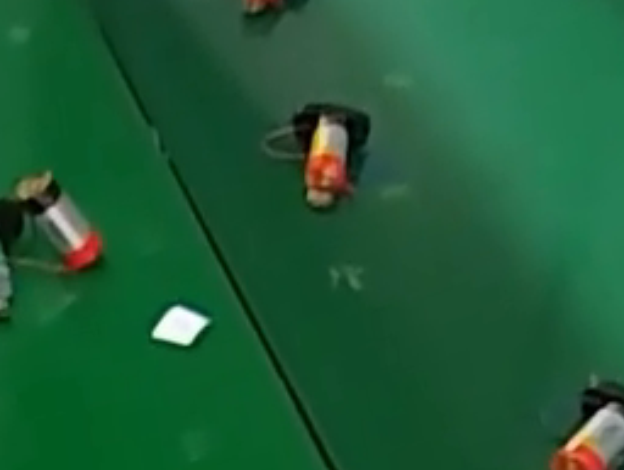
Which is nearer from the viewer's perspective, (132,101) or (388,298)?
(388,298)

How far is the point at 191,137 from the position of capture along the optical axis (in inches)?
25.43

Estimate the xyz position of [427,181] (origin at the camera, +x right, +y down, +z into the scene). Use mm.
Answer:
(50, -23, 642)

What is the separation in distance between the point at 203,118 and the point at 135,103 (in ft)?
0.10

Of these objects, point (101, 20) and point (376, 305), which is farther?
point (101, 20)

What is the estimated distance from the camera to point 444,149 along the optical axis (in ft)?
2.17

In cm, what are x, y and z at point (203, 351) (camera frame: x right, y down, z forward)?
(-4.0, 4.3, 53.5)

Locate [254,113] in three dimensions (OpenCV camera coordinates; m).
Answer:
(-0.025, -0.054, 0.651)

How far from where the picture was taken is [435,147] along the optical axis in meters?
0.66

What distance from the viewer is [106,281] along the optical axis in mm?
558

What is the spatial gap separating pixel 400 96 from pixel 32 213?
21.1 centimetres

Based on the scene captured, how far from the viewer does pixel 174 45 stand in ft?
2.28

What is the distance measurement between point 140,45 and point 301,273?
6.55 inches

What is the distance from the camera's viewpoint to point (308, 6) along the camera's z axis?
75.4cm

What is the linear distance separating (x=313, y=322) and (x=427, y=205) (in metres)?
0.09

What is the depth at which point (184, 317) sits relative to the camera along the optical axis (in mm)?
542

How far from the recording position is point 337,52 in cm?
69.8

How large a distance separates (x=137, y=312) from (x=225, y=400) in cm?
5.3

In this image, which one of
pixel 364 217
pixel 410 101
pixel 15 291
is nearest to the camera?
pixel 15 291

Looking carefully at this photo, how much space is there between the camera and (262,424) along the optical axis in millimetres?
515

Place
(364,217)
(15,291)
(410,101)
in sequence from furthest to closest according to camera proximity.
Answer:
(410,101), (364,217), (15,291)

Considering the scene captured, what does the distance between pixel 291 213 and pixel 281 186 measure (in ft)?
0.05

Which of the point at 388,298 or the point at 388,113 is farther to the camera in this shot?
the point at 388,113
